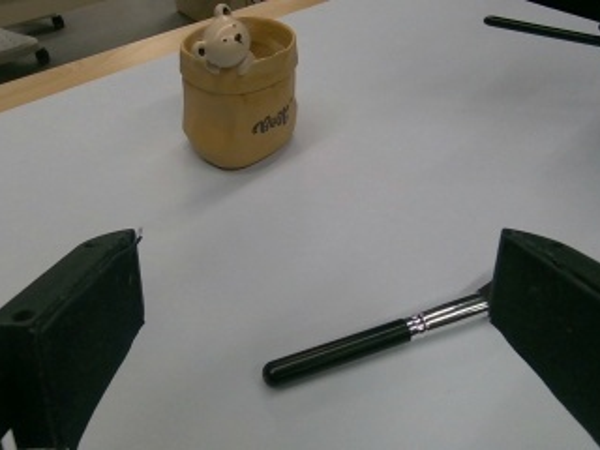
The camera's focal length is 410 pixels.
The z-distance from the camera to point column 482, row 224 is 26.7 centimeters.
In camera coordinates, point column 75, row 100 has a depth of 34.7 centimeters.
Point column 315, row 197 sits 27.7 centimeters from the camera.
